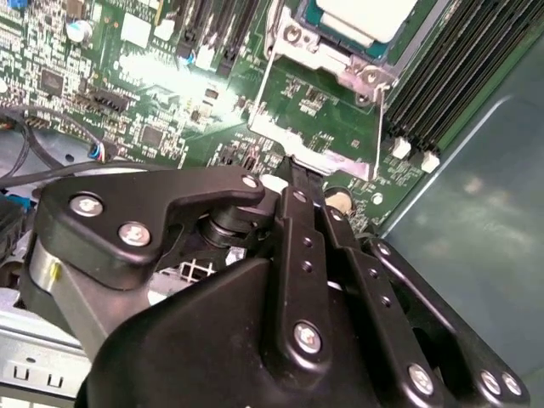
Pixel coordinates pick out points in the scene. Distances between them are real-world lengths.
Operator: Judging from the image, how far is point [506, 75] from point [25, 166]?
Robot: 28.3 centimeters
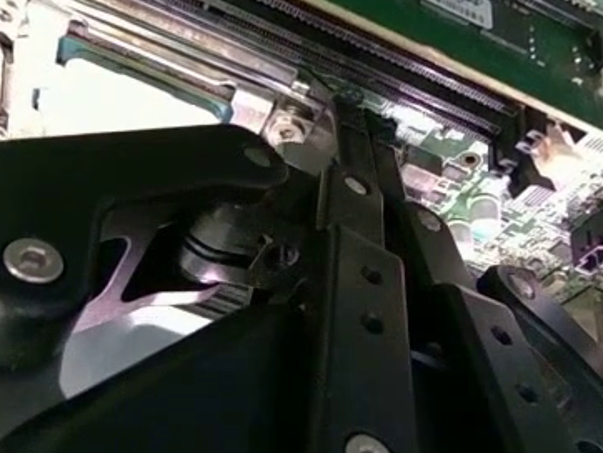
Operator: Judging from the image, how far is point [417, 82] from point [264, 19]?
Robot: 3.6 centimeters
